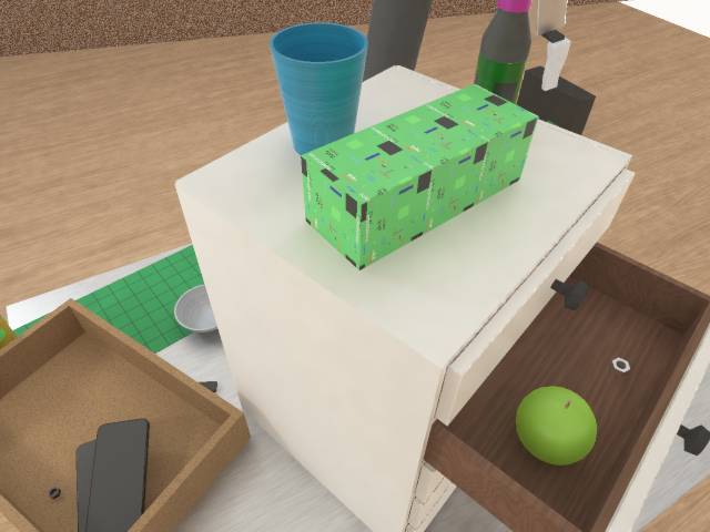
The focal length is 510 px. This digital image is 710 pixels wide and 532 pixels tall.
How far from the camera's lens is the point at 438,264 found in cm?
41.6

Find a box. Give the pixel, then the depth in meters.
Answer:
(414, 172), 0.386 meters

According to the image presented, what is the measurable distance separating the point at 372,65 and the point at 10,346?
2.259ft

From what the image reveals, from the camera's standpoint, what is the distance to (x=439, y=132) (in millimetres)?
425

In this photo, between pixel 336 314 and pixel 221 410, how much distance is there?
39.8cm

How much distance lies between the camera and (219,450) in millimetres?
695

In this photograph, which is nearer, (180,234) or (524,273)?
(524,273)

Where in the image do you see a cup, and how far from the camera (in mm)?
(320, 85), 447 mm

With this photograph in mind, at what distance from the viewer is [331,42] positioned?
0.499m

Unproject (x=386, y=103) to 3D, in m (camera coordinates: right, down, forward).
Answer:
(0.037, -0.190, 0.597)

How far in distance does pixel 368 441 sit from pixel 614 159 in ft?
1.249

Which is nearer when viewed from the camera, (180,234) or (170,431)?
(170,431)

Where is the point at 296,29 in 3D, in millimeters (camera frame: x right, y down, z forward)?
(-55, -225, 486)

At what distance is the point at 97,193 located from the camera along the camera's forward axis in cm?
254.3

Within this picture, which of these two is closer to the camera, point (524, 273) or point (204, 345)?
point (524, 273)

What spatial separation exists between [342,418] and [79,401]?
0.503 metres

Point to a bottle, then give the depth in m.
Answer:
(505, 50), 0.479 m

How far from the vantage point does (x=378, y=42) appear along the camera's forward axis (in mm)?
694

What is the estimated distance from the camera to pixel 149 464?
0.732 m

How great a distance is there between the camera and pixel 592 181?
19.55 inches

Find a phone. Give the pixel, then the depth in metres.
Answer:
[119, 476], 0.690 metres
